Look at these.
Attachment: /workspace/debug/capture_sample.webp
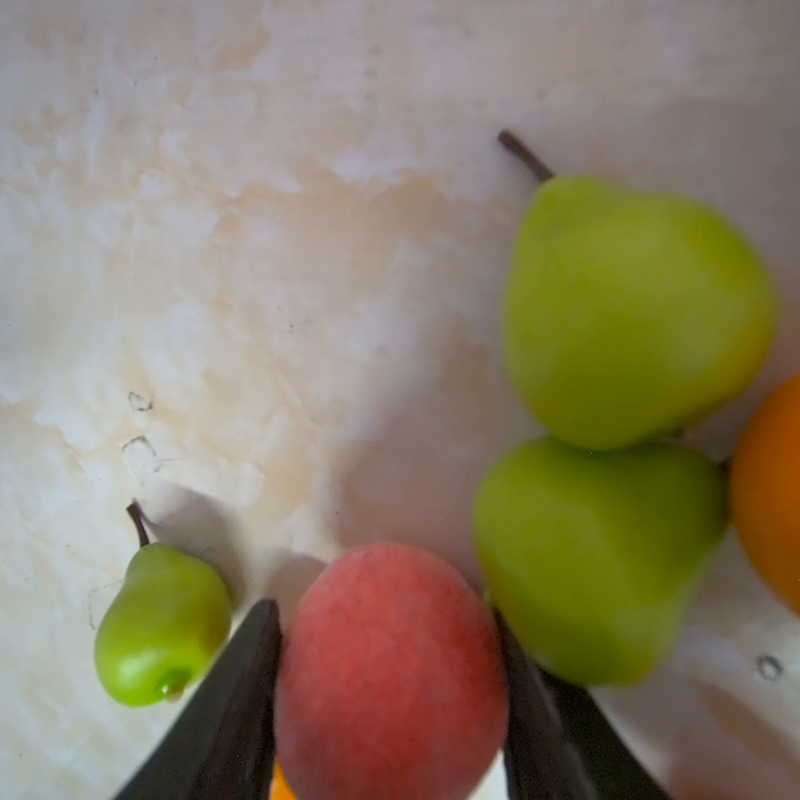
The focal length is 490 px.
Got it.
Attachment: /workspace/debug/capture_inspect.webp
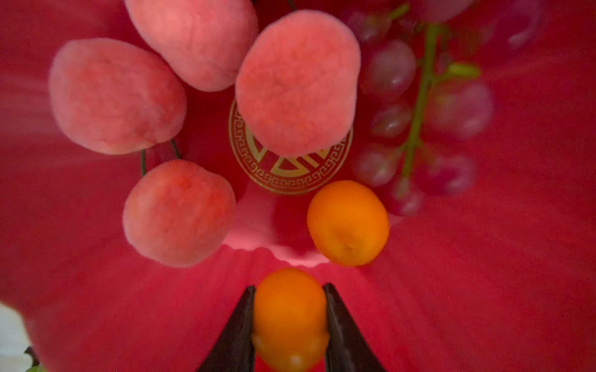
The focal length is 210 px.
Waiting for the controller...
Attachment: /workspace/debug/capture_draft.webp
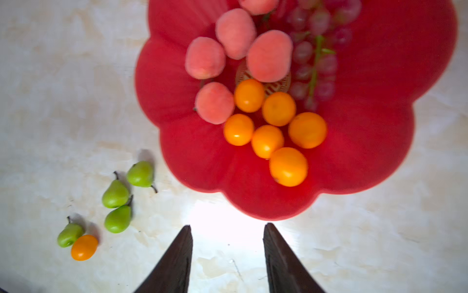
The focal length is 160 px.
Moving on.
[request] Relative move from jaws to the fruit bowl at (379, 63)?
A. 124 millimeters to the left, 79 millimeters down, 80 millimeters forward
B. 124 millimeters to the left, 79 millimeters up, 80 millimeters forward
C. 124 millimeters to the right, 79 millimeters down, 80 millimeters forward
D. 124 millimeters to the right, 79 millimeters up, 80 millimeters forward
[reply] D
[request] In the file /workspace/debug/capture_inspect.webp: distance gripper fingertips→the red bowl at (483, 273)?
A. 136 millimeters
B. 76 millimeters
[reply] B
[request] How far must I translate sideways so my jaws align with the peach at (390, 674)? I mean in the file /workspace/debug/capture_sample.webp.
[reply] 1 millimeter to the right.
